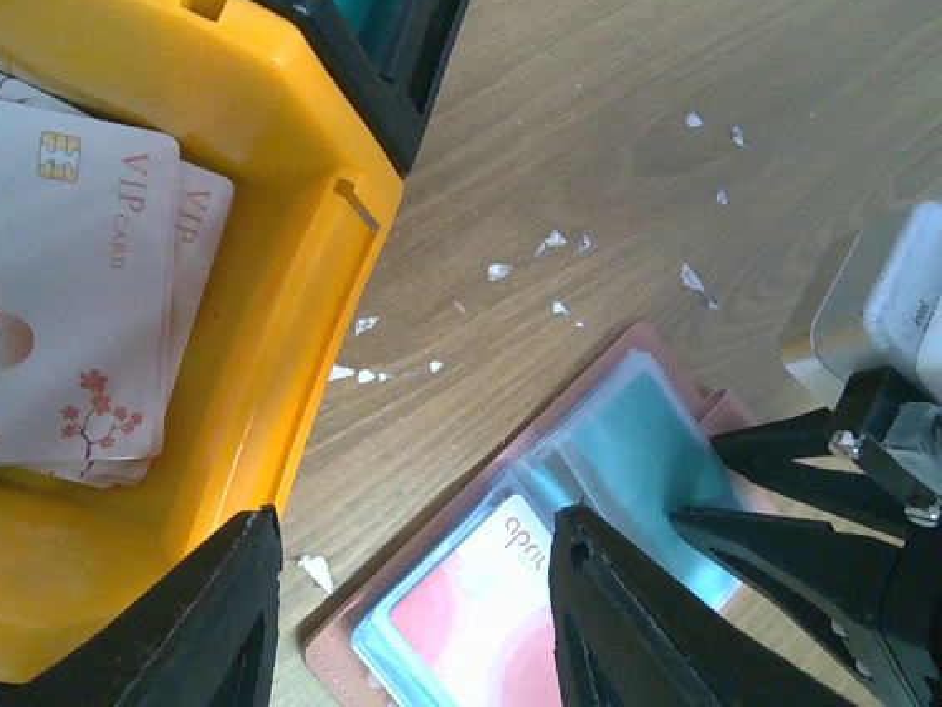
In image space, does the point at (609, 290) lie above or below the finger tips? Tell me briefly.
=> In the picture, the point at (609, 290) is above the finger tips.
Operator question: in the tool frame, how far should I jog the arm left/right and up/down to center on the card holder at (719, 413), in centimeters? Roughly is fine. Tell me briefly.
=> Move the gripper 11 centimetres right and 6 centimetres down.
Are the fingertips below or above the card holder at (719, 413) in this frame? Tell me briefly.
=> The fingertips appear below the card holder at (719, 413) in the frame.
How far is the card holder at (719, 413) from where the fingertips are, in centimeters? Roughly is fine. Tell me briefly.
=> The fingertips are 19 centimetres from the card holder at (719, 413).
